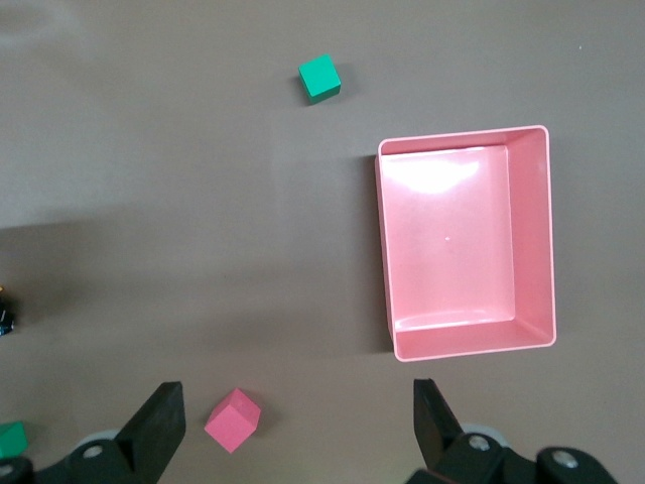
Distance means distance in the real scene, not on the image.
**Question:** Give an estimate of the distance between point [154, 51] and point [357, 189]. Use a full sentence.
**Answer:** The direct distance between point [154, 51] and point [357, 189] works out to 389mm.

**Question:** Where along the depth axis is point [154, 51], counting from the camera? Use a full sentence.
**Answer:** The depth at point [154, 51] is 613mm.

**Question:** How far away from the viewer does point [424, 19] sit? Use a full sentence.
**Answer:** Point [424, 19] lies at roughly 616mm from the camera.

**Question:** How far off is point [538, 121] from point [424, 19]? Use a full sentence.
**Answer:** Measured point to point, point [424, 19] and point [538, 121] are 248mm apart.

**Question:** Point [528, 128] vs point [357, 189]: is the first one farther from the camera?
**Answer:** Nope

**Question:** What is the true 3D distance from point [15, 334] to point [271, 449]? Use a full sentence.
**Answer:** The Euclidean distance from point [15, 334] to point [271, 449] measures 481mm.

